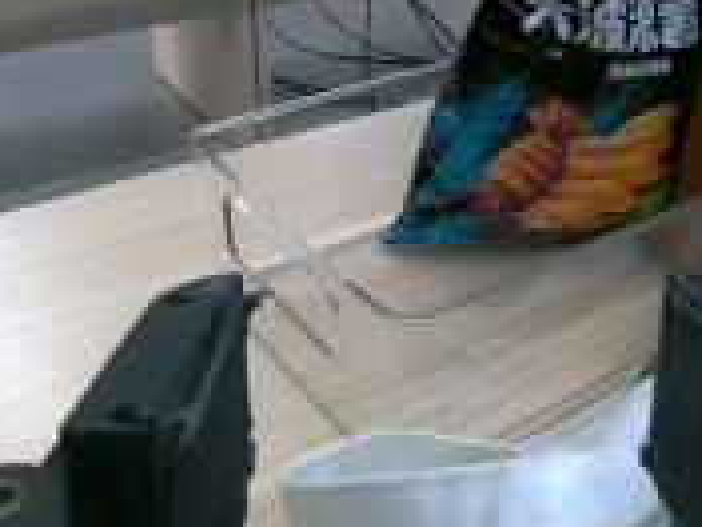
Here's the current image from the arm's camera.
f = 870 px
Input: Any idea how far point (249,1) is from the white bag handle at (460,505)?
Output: 1.58 meters
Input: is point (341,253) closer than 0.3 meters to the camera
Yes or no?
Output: No
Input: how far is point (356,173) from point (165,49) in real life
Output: 1.79 meters
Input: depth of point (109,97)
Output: 2.08 meters
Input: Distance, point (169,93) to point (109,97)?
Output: 0.14 meters
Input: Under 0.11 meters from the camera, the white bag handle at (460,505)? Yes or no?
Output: No
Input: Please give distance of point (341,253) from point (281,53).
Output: 1.92 meters
